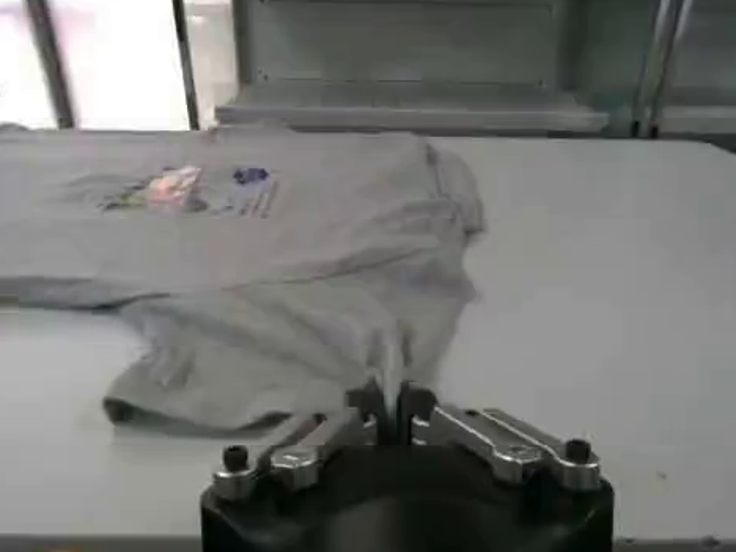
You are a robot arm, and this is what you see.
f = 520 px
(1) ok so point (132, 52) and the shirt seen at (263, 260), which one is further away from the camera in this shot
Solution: Point (132, 52).
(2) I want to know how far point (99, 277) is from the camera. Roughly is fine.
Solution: 12 inches.
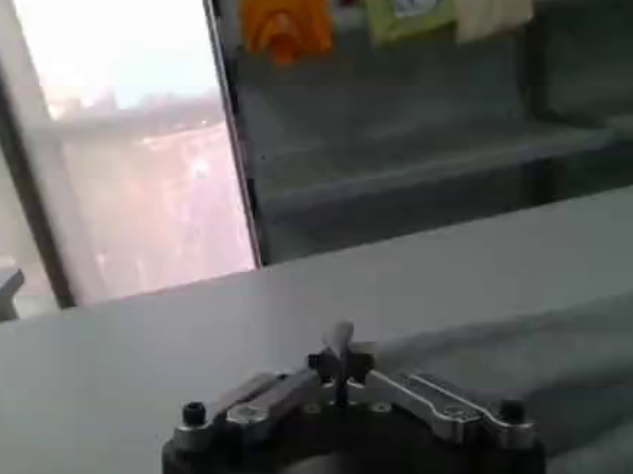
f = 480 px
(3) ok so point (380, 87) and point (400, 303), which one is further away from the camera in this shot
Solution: Point (380, 87).
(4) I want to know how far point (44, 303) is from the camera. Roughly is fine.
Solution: 67 inches.
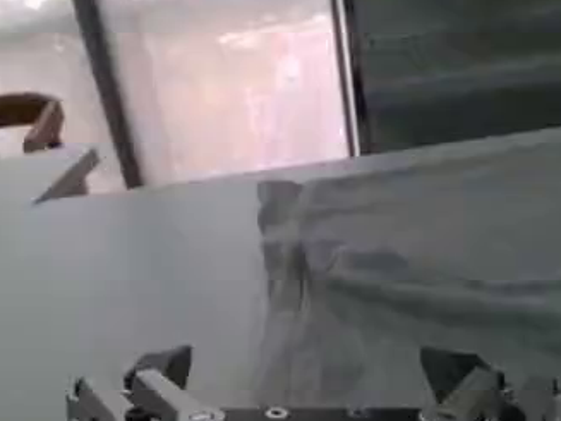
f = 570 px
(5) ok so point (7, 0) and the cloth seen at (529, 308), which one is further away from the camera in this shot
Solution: Point (7, 0).
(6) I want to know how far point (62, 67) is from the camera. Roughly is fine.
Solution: 67 inches.
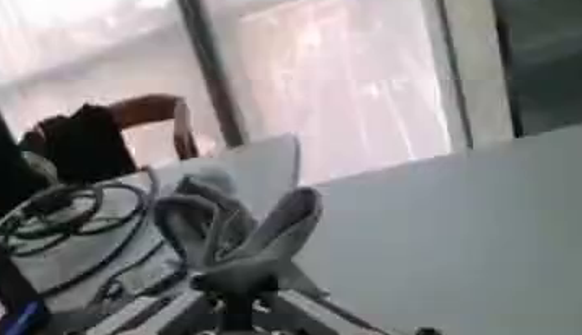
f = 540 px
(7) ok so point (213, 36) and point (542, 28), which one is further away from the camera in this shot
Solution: Point (213, 36).
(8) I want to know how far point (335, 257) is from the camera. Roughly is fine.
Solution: 20 inches.
